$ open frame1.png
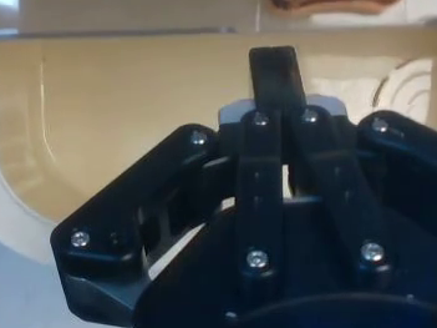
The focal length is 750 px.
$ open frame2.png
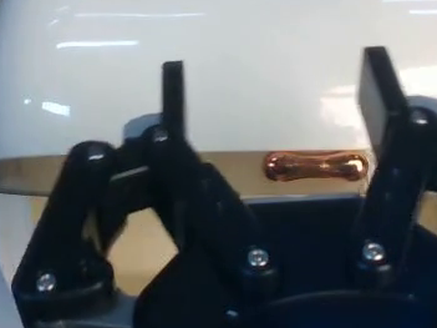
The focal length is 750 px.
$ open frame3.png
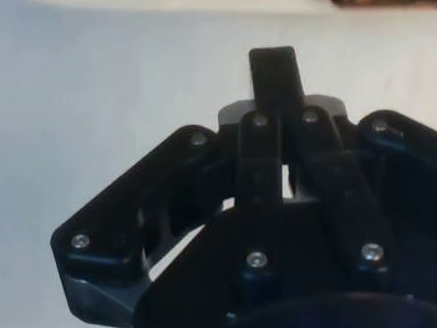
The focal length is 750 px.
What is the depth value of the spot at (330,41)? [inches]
Roughly 17.0 inches from the viewpoint.
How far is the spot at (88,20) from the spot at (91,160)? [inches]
3.4 inches or so.
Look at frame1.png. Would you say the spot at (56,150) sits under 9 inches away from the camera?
no
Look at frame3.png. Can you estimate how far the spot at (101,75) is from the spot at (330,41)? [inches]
Straight line: 5.2 inches.
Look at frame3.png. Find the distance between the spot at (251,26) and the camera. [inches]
It's 16.9 inches away.
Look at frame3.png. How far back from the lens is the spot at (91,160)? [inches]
18.3 inches or so.
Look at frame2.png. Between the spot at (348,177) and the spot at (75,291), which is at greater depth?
The spot at (348,177), I'd say.
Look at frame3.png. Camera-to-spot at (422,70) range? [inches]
I'd estimate 17.2 inches.
